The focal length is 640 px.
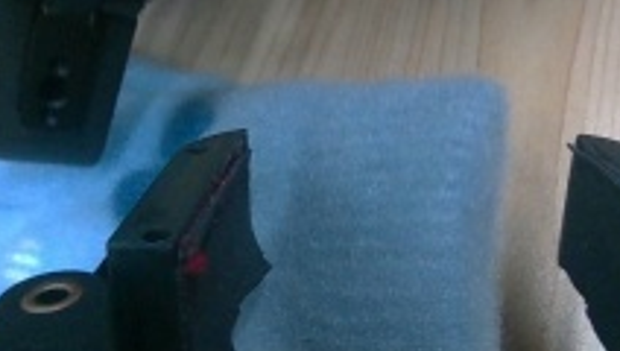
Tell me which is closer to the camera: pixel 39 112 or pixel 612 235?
pixel 612 235

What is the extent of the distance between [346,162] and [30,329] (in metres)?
0.055

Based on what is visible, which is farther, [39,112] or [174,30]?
[174,30]

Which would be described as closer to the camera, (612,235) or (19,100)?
(612,235)

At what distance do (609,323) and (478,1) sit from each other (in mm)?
97

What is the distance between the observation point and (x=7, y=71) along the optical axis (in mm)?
105

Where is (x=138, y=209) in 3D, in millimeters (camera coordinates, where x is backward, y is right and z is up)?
(-76, -20, -4)

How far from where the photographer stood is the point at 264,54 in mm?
163

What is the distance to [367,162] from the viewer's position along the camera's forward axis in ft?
0.337

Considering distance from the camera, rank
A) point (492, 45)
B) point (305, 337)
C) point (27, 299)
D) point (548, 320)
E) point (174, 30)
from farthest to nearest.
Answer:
point (174, 30), point (492, 45), point (548, 320), point (305, 337), point (27, 299)

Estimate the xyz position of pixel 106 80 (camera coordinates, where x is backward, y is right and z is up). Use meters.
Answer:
(-0.107, -0.033, 0.016)

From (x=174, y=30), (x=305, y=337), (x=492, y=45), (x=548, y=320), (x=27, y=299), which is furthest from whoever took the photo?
(x=174, y=30)

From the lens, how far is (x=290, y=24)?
16.6 cm

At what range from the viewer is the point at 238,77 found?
0.162 metres

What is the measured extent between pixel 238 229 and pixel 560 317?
0.225 feet

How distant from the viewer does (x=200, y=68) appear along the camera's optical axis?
166 millimetres

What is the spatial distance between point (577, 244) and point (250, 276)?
4.8cm

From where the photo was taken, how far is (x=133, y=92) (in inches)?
5.60

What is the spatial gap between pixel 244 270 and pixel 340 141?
0.031m

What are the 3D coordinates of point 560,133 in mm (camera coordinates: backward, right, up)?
(-135, 55, 9)

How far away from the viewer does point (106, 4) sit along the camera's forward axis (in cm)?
9.7

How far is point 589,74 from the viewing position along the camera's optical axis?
140mm
